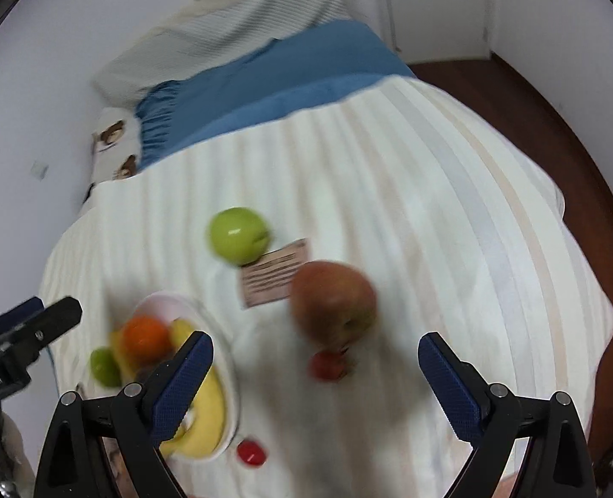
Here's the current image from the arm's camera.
Q: Looking at this photo, what's the depth of point [398, 218] (centimeters)?
A: Looks like 19.8 cm.
Q: Which is closer: point [380, 247], point [270, 220]?
A: Point [380, 247], I think.
Q: How far off is point [236, 171] from whoever took this picture (centimeters)?
A: I'd estimate 29.9 cm.
Q: What's the camera-distance offset of point [395, 45] beyond point [338, 66] (centimeters)?
A: 37.7 cm, approximately.
Q: How far is point [338, 66] located from point [270, 220] (centimeters)?
A: Roughly 83.7 cm in a straight line.
Q: Camera-to-point [485, 222] range (centimeters)?
A: Looks like 16.5 cm.
